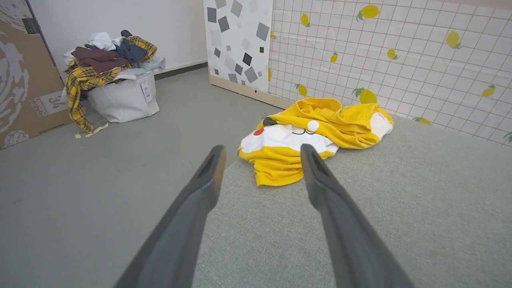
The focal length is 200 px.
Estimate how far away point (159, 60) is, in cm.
111.7
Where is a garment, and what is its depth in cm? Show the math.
Location: (104, 60)
Edge pixels: (98, 73), (101, 50)
Size in pixels = sqrt((101 - 98)**2 + (73 - 50)**2) = 23 px
True size ~ 10.4 cm
Depth = focal length * true size / size in pixels = 200 * 10.4 / 23 = 90.4 cm
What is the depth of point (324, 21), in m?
0.894
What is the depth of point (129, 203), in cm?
67.5
